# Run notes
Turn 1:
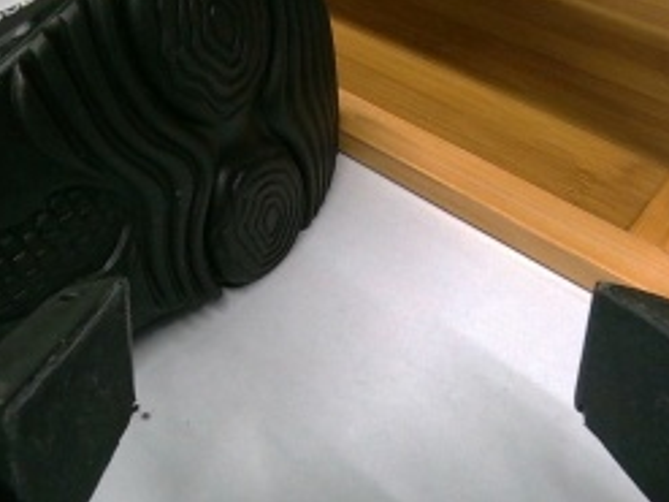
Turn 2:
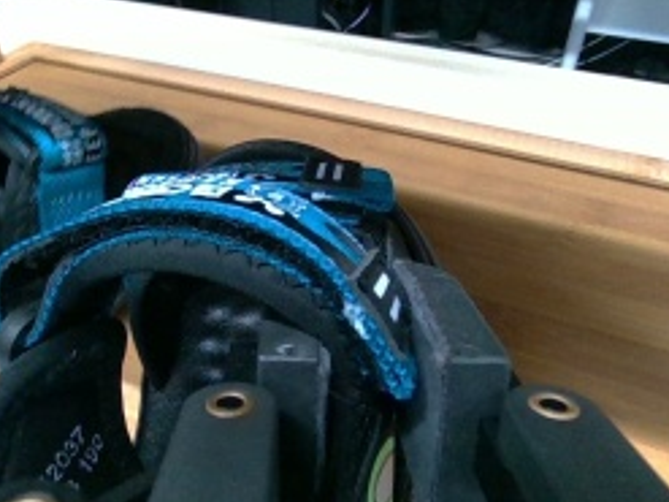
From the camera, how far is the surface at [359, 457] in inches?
Roughly 3.2 inches.

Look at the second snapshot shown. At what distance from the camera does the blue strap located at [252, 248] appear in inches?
Roughly 3.1 inches.

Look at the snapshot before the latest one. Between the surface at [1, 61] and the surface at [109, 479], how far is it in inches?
Roughly 3.6 inches.

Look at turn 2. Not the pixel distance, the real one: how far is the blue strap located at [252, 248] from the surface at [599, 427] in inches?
Roughly 1.8 inches.

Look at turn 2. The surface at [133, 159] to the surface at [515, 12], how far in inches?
Roughly 88.8 inches.

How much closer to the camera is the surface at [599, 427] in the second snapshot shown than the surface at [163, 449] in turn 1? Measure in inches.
2.7 inches.

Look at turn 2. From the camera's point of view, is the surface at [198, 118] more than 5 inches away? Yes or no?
Yes.

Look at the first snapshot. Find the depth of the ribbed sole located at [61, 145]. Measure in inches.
Roughly 4.2 inches.

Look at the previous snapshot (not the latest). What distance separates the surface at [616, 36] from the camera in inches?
Roughly 10.6 inches.

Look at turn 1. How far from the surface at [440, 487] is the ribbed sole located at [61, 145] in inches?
Roughly 4.2 inches.

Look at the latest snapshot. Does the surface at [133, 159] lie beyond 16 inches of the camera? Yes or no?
No.

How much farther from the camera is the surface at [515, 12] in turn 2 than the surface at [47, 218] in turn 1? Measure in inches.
81.5 inches.

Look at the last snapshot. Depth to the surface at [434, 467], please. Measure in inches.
Roughly 2.9 inches.

